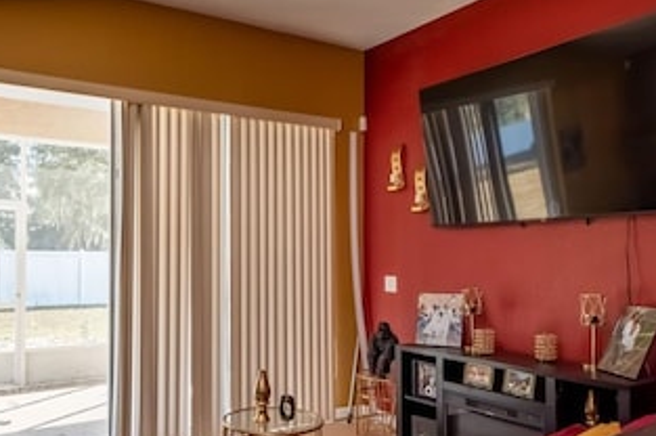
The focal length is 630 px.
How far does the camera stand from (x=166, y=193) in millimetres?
3847

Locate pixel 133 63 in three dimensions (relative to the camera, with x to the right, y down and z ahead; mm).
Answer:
(-1211, -953, 3753)

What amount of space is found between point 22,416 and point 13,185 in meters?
2.07

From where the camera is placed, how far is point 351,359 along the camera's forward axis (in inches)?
188

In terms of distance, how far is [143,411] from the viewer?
3.70 m

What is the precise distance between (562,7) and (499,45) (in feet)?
1.38

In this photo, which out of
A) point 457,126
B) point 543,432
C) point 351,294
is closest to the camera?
point 543,432

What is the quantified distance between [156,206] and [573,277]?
2.40 m

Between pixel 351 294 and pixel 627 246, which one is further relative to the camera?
pixel 351 294

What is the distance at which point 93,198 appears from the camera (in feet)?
19.0

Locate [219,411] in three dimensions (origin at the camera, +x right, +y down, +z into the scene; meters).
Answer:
(-0.72, 1.26, 4.00)

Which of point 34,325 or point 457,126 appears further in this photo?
point 34,325

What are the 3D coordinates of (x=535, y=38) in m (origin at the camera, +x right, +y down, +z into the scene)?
(1.15, -1.02, 3.78)

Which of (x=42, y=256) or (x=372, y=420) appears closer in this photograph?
(x=372, y=420)

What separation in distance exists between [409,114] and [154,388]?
255cm

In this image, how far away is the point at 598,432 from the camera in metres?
1.87

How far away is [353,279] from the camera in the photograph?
480 cm

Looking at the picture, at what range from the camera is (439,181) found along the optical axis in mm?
4145

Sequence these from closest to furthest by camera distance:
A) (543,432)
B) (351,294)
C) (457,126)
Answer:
(543,432) → (457,126) → (351,294)

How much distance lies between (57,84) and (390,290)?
2.69 m

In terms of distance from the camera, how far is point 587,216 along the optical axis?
3.40 m

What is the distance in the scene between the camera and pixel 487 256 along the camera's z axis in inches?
159

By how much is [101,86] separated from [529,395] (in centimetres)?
290
